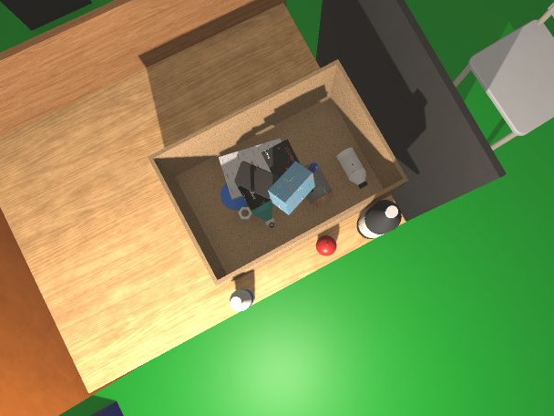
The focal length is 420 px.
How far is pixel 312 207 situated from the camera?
4.490ft

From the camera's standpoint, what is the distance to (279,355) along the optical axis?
2190 mm

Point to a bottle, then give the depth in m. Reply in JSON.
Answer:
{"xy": [353, 167], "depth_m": 1.326}

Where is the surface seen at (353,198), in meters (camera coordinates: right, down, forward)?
(0.253, -0.032, 1.368)

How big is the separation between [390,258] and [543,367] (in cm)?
100.2

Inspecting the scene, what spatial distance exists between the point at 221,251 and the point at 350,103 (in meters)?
0.61

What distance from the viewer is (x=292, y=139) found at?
140.7 cm

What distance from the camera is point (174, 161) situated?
4.219ft

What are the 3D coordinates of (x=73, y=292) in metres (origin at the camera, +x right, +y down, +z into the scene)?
(-0.635, 0.264, 1.357)

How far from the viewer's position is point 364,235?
1310 millimetres

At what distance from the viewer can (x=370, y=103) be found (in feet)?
5.43

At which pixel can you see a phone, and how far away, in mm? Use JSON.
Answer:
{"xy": [260, 179], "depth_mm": 1247}

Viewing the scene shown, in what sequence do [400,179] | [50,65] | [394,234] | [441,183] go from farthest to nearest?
[394,234] → [441,183] → [50,65] → [400,179]

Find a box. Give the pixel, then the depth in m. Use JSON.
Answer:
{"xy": [292, 187], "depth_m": 1.132}

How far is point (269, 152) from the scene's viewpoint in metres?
1.24

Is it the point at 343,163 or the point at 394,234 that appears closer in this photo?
the point at 343,163

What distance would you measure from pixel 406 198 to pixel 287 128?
66.8 centimetres

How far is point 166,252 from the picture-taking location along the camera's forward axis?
136.6cm

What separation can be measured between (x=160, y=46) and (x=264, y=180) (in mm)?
568

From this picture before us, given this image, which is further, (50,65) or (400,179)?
(50,65)
